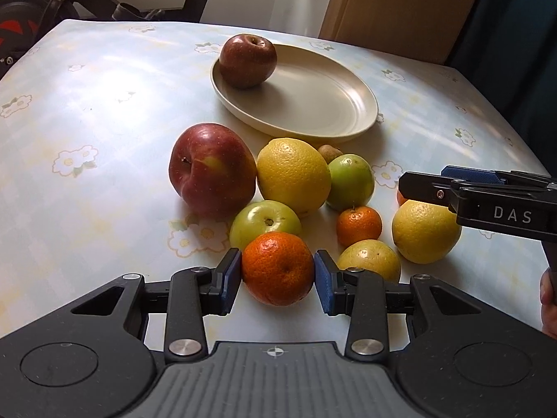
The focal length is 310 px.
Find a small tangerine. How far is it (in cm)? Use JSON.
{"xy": [358, 227], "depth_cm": 21.9}
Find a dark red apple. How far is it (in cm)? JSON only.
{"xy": [248, 61], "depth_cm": 30.9}
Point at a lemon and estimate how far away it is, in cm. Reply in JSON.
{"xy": [425, 231], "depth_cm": 21.0}
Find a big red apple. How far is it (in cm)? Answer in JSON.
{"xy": [211, 175], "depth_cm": 19.4}
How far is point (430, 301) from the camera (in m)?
0.077
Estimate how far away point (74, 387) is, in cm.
4.1
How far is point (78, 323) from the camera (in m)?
0.061
